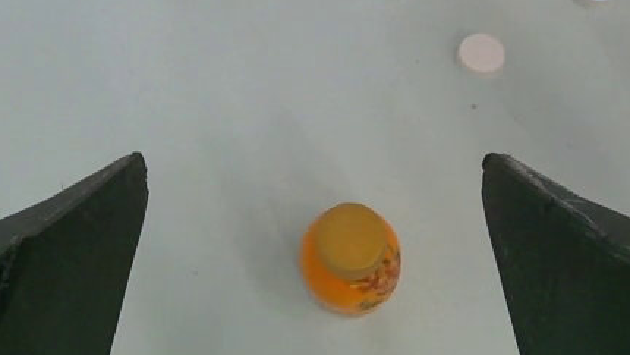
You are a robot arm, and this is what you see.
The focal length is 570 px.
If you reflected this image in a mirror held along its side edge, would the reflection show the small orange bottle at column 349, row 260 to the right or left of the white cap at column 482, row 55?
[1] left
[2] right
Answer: 2
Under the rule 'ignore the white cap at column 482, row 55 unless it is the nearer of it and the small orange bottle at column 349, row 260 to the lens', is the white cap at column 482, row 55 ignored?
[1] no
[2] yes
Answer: 2
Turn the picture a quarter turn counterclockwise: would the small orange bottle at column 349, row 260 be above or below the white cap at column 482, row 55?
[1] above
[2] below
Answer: 2
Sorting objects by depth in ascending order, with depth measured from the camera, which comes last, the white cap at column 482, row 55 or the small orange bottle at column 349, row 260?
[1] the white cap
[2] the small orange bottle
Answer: 1
